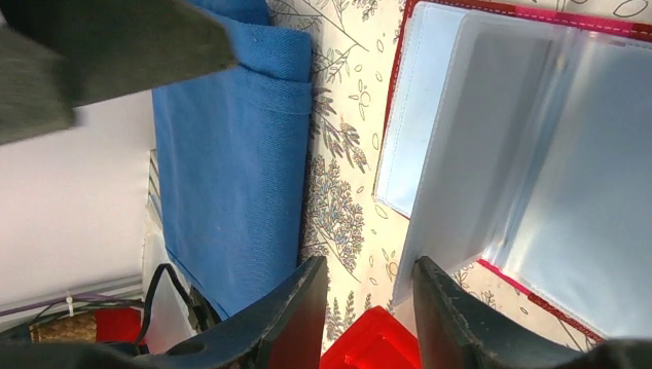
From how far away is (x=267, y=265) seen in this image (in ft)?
1.017

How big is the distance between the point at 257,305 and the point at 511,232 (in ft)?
0.377

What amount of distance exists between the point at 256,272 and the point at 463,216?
19.9cm

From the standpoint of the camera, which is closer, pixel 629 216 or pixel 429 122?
pixel 629 216

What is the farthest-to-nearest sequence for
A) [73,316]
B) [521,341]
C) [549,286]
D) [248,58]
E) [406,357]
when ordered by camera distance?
[73,316], [248,58], [406,357], [549,286], [521,341]

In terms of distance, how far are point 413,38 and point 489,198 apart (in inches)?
3.27

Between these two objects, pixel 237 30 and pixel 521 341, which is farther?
pixel 237 30

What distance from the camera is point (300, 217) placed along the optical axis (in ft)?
1.014

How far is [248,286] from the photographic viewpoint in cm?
32.5

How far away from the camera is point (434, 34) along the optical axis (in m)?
0.189

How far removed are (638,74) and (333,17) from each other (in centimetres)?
17.1

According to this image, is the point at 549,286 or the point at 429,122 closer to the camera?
the point at 549,286

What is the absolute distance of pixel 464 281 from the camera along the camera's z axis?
0.201 meters

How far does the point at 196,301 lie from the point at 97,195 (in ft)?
0.777

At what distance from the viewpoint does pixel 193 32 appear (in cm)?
13.9

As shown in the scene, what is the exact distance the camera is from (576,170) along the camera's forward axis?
5.72 inches

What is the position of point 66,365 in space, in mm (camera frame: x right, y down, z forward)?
(-19, 13, 34)

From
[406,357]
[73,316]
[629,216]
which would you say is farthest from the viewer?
[73,316]

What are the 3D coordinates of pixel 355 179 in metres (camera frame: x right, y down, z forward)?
(0.018, -0.003, 0.263)

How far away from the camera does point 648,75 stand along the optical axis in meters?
0.129

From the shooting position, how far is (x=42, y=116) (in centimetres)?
8.2

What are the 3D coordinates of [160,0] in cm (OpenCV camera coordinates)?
(-4.8, -5.3, 13.7)

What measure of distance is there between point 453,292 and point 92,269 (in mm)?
751
